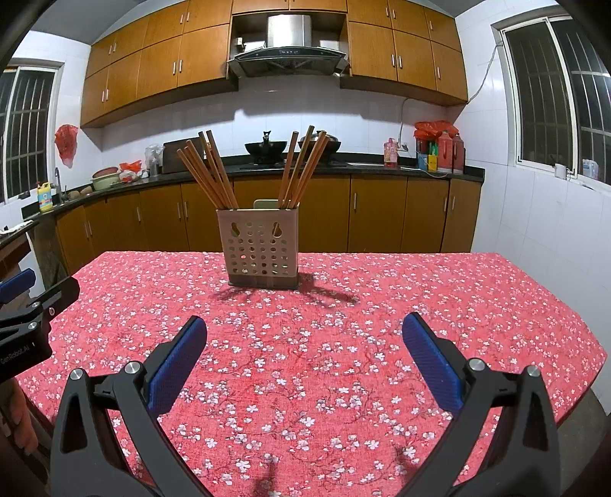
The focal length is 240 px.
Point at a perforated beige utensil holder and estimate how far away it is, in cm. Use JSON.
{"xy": [259, 237], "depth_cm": 37.0}
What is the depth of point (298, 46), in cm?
128.1
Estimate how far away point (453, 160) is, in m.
1.61
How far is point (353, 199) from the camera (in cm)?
150.1
